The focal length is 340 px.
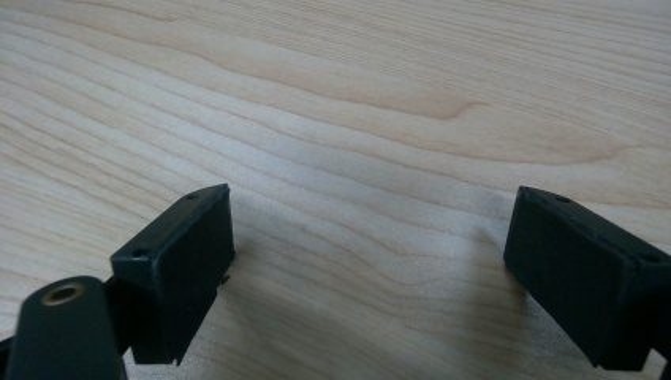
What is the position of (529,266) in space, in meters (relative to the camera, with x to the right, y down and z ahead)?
(0.047, 0.018, 0.082)

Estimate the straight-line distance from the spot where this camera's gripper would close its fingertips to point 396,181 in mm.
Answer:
16

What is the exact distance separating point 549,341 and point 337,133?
3.50 inches

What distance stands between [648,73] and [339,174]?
0.429 feet

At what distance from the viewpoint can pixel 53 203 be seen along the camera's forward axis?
0.365 feet

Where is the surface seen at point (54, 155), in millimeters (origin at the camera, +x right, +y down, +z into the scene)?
(-98, -12, 120)

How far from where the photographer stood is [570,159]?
11.8cm

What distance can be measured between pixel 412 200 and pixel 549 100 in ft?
0.231

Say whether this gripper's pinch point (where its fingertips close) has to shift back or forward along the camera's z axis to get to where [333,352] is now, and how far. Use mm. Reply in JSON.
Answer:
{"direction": "back", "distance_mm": 22}

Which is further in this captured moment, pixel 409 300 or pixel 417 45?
pixel 417 45

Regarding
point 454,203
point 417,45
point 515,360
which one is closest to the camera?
point 515,360

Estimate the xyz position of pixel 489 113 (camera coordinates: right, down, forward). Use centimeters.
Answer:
(5.8, -2.9, 12.7)

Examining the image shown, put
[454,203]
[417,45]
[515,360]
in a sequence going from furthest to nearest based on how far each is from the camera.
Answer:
[417,45] → [454,203] → [515,360]

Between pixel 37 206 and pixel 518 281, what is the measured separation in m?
0.152

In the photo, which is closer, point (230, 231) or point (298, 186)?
point (230, 231)

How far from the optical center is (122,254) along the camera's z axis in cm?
6.0

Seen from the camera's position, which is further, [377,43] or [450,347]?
[377,43]

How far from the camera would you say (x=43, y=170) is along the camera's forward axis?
0.117 meters

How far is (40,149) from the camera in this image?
121 mm

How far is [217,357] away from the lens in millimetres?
90

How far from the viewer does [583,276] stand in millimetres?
67

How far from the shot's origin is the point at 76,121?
0.415 ft

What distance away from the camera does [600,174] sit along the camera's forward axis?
11.5 centimetres

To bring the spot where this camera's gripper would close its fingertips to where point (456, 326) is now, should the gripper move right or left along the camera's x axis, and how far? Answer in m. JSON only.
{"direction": "right", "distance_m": 0.024}

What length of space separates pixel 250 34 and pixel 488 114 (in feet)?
0.338

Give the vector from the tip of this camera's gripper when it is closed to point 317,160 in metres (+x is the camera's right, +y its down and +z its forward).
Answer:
(-0.015, -0.019, 0.006)
